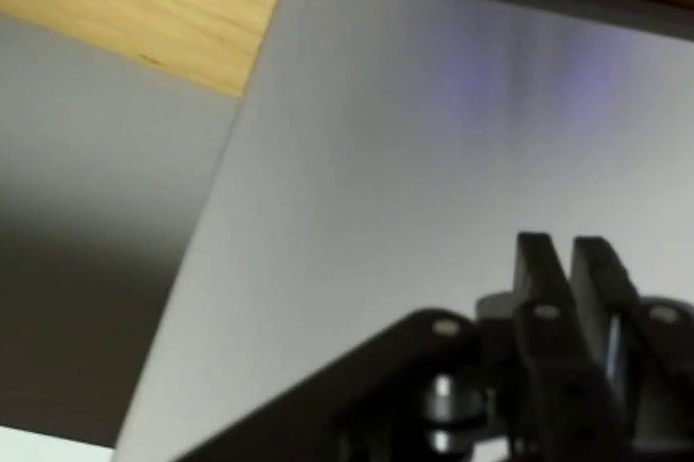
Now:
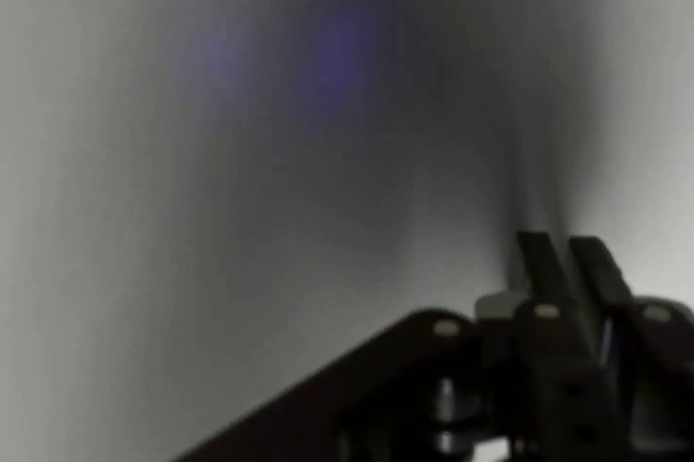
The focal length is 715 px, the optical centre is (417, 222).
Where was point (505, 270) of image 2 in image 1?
moved
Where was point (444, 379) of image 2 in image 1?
on the gripper
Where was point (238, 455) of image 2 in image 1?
on the gripper
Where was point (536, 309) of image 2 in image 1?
on the gripper
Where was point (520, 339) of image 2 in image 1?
on the gripper
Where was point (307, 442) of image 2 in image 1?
on the gripper
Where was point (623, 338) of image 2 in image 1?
on the gripper
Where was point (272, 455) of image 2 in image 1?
on the gripper
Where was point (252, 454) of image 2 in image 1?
on the gripper
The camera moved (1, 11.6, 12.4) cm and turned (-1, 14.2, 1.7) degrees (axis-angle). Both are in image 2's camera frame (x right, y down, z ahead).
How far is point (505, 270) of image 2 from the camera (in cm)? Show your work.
Same point in image 1: it moved, so can't triangulate
Depth ≈ 16.4 cm
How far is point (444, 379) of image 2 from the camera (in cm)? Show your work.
Same point in image 1: it moves with the camera, so can't triangulate
Depth ≈ 11.6 cm
